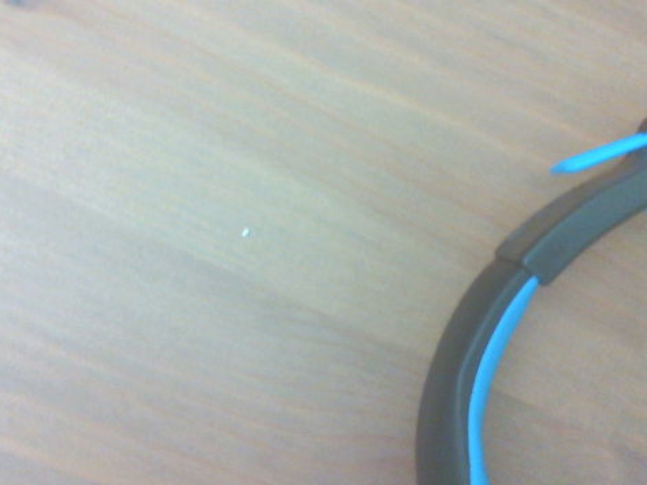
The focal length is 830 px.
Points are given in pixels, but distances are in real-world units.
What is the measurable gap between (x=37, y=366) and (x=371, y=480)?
0.293 feet

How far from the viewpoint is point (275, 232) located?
0.710 feet

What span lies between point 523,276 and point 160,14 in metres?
0.114

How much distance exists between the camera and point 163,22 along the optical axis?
21.5 cm

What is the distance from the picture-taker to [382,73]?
0.222m

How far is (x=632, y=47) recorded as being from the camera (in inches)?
9.08

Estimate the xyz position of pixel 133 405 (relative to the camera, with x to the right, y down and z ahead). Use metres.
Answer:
(-0.048, 0.041, 0.210)

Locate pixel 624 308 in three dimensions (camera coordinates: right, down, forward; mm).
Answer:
(81, 18, 229)

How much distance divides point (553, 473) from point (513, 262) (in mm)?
63

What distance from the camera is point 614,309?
0.228 m

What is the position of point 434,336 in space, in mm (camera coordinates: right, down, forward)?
(29, 25, 221)

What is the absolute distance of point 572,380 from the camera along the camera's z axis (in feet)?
0.743

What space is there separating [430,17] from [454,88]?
0.067ft

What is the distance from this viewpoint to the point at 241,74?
21.7 cm

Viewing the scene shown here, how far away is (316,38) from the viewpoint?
0.220 metres

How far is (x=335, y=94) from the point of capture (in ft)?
0.722

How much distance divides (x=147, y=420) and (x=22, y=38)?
4.03 inches

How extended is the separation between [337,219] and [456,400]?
56 mm
